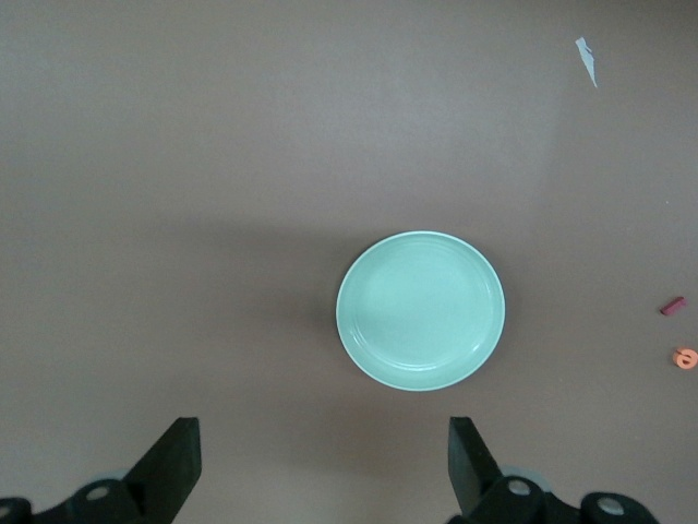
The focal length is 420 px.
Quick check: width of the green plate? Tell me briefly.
Best guess: 19.6 cm.
